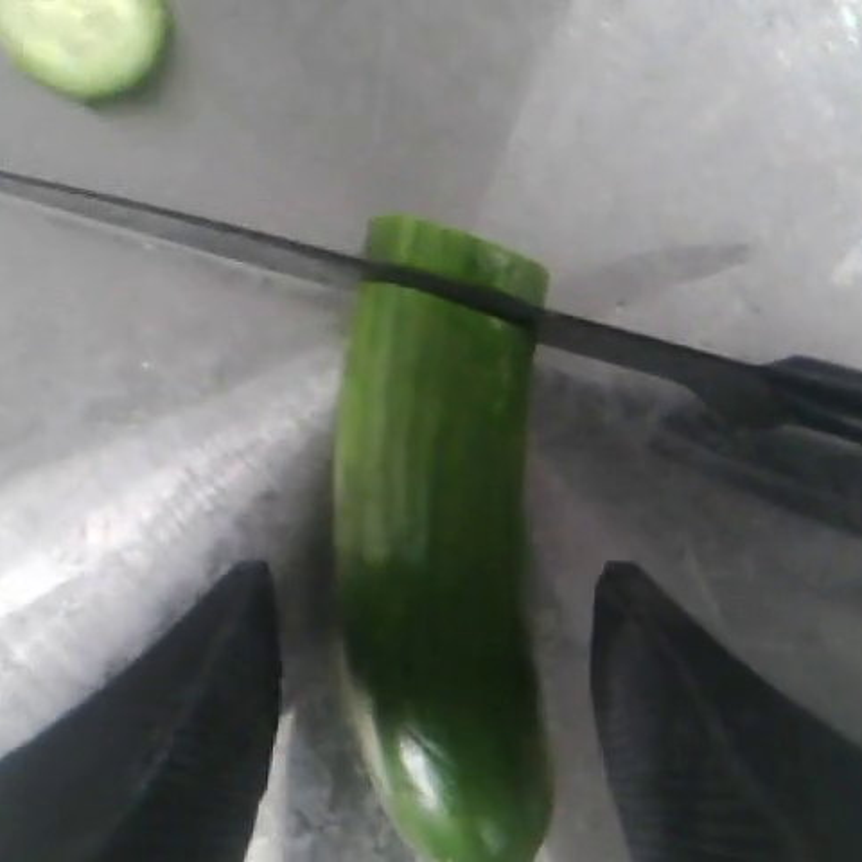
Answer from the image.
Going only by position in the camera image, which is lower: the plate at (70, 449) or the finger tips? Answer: The finger tips
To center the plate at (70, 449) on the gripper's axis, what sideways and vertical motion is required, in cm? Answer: 4.9 cm left, 2.3 cm up
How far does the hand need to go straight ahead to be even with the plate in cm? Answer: About 0.8 cm
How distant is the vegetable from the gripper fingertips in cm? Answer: About 1.5 cm
